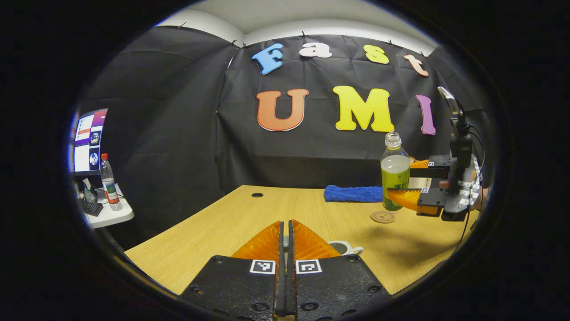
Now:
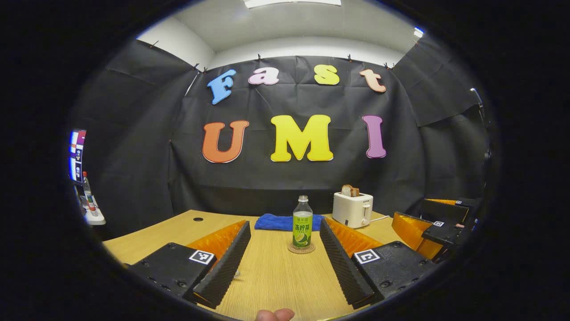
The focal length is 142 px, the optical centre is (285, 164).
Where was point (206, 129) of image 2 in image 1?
[259, 97]
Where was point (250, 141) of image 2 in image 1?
[311, 109]
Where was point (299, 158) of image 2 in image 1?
[364, 127]
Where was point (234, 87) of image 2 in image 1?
[284, 59]
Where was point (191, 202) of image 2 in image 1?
[243, 177]
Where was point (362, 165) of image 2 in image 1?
[417, 140]
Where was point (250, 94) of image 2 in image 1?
[305, 65]
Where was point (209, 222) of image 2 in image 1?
[270, 198]
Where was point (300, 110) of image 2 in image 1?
[360, 83]
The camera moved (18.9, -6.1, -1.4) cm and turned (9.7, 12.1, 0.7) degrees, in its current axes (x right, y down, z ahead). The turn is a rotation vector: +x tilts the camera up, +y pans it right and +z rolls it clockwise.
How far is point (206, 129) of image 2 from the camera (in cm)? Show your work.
Match in image 1: (259, 97)
Lens distortion: too large to triangulate
Depth by eye ≈ 80.5 cm
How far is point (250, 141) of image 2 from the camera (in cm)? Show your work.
Match in image 1: (311, 109)
Lens distortion: too large to triangulate
Depth by eye ≈ 78.4 cm
